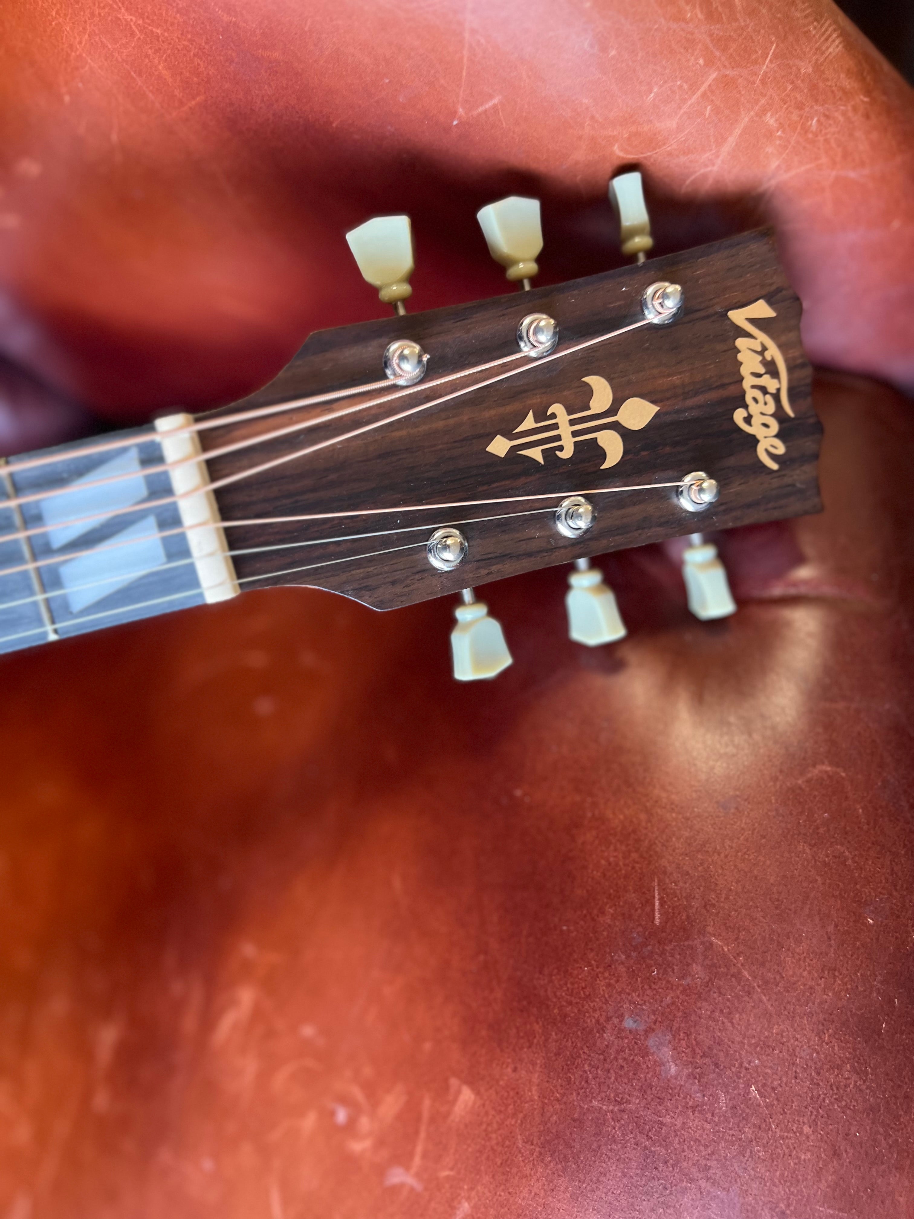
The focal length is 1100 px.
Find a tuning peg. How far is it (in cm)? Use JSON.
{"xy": [385, 256], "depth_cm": 27.4}
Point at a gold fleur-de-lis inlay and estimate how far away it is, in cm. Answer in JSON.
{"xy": [579, 427], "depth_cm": 28.1}
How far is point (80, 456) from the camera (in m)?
0.28
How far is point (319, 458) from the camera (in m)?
0.28
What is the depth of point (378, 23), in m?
0.27
